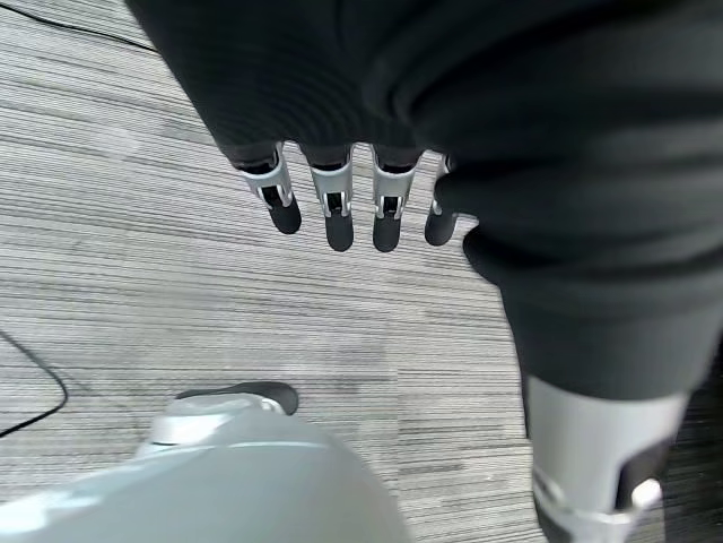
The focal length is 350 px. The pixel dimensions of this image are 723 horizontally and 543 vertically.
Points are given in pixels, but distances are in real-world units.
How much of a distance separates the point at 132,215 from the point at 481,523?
0.810 meters

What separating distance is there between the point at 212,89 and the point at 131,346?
0.567 metres

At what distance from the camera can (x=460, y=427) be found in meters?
0.674

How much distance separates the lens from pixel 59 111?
53.2 cm

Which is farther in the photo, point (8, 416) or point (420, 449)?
point (420, 449)

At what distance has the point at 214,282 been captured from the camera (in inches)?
22.21

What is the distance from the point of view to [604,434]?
0.064m

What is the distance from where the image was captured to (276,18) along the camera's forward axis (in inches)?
2.13

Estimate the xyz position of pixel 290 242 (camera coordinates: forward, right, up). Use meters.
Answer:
(0.608, -0.134, 0.085)

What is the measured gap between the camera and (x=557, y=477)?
7.7 centimetres

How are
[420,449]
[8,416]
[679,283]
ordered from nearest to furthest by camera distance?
[679,283] < [8,416] < [420,449]

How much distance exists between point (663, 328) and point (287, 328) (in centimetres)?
56.6

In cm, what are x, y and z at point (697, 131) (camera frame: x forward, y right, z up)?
(4.0, 3.8, 1.9)

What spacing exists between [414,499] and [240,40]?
2.323ft

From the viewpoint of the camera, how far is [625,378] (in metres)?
0.056

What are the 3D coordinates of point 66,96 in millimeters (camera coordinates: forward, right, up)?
(538, -463, 299)

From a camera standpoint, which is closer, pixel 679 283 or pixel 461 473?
pixel 679 283

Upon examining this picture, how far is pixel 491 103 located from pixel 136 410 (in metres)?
0.620

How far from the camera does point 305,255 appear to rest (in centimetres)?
61.3

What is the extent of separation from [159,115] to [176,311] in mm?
320

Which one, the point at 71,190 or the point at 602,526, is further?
the point at 71,190

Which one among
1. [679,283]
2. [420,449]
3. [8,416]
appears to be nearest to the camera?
[679,283]

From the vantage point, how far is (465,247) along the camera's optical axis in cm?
6.9
